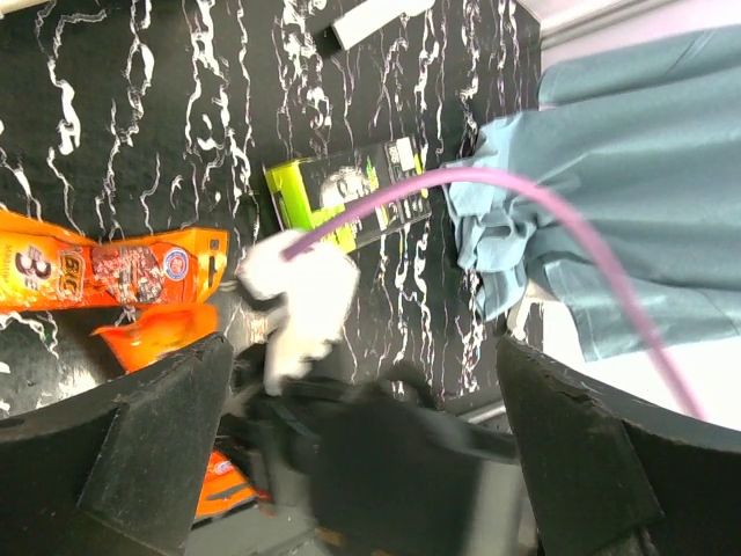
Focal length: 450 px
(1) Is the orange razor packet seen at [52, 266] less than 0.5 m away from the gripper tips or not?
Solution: yes
